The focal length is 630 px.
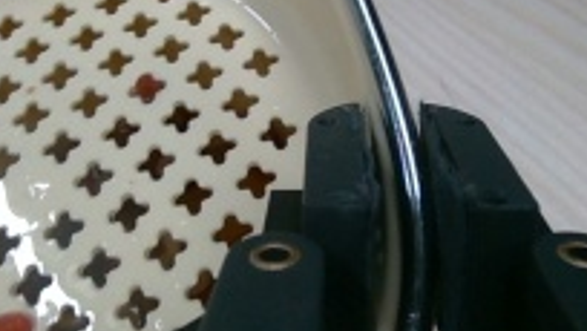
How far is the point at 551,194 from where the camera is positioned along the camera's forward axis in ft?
0.73

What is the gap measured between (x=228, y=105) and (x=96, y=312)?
62 mm

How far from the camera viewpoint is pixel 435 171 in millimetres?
90

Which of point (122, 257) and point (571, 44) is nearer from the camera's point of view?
point (122, 257)

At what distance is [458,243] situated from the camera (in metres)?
0.08

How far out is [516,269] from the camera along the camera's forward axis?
0.07m

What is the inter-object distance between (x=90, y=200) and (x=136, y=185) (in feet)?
0.04

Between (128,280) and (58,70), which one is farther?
(58,70)

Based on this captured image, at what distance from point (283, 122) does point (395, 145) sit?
75mm

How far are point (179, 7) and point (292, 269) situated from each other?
0.13 metres

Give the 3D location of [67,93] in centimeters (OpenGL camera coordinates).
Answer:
(-6.3, 2.1, -17.9)

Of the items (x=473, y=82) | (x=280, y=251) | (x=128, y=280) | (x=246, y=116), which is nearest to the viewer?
(x=280, y=251)

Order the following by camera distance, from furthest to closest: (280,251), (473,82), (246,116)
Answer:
(473,82), (246,116), (280,251)

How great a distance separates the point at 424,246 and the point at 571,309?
0.093 feet

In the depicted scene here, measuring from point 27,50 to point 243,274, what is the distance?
0.14 m

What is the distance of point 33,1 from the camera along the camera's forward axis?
19.2 centimetres

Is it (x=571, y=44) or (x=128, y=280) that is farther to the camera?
(x=571, y=44)

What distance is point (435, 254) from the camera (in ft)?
0.29

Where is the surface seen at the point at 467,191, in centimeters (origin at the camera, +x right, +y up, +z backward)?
(2.2, -0.3, -7.8)

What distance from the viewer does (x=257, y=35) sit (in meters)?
0.18

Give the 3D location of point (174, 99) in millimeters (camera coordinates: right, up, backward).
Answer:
(-33, 19, -175)

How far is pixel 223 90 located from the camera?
174 mm

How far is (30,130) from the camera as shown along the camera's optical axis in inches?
6.95
